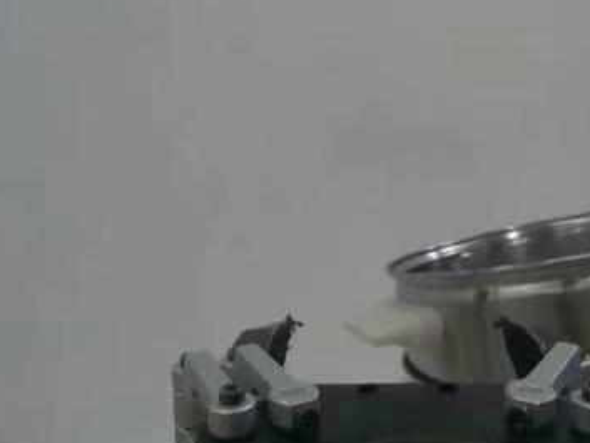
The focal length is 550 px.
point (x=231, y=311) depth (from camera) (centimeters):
72.8
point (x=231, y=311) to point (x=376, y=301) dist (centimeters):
18.9
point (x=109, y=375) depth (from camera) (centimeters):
73.4
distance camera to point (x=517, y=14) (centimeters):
70.2
